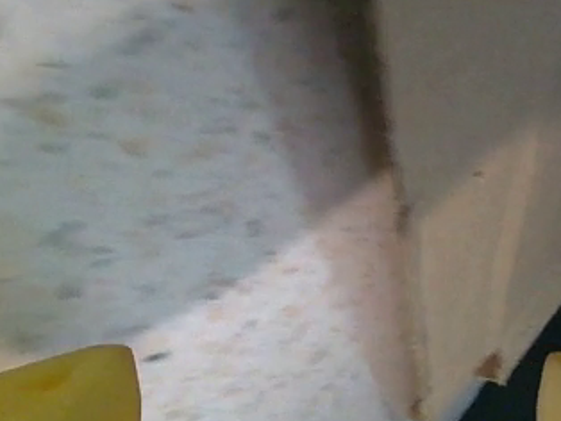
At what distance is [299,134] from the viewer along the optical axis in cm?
12.0

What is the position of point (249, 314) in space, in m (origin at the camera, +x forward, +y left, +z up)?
(0.148, 0.006, -0.021)

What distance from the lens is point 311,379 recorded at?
8.04 inches

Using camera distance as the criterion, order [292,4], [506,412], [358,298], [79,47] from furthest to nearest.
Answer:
[506,412]
[358,298]
[292,4]
[79,47]

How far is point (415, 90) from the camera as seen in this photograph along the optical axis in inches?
4.27

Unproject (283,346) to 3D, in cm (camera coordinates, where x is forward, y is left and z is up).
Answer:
(17.2, -0.1, -3.2)

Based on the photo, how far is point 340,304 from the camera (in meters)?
0.187

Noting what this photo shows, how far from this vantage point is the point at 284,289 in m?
0.154

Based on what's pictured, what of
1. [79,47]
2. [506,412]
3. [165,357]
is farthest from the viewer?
[506,412]

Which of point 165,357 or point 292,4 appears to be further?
point 165,357

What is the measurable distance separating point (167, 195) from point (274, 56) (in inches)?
1.01

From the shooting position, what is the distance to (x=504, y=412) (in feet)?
1.993

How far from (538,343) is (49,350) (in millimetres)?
576

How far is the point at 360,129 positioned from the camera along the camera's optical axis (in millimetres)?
136

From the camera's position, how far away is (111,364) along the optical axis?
0.089 metres

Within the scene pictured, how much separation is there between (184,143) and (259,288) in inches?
2.08

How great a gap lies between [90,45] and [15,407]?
0.129 ft

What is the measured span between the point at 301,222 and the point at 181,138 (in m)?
0.049

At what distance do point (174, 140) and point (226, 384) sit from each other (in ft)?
0.262

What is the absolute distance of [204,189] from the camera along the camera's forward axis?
4.27 inches

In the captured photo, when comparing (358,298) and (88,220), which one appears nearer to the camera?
(88,220)

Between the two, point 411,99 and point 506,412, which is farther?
point 506,412

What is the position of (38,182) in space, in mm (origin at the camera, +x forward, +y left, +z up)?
(83, 28, 3)
